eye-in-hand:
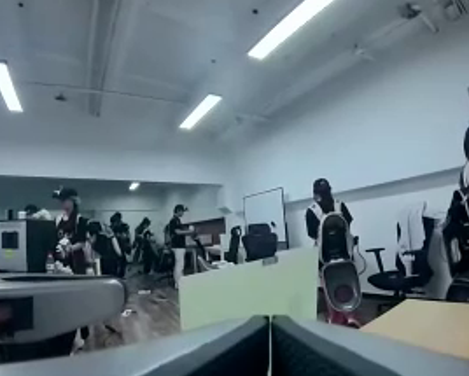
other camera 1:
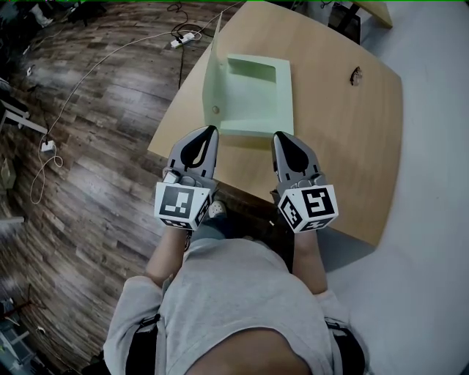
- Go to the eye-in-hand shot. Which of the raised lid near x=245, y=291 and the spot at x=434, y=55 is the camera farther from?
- I think the spot at x=434, y=55.
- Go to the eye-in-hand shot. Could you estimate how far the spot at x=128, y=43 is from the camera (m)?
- Roughly 3.08m.
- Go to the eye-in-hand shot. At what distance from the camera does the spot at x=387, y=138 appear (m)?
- 2.83m, roughly.
